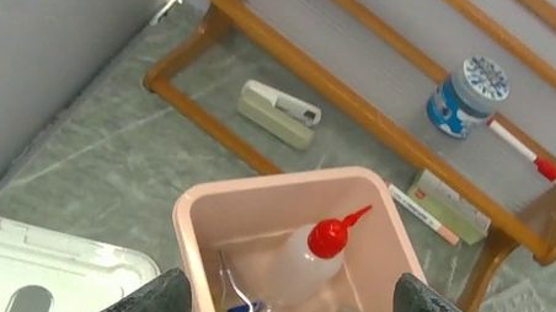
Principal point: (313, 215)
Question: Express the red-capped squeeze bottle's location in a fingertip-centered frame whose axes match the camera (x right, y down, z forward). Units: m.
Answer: (0.002, 0.024, 0.362)

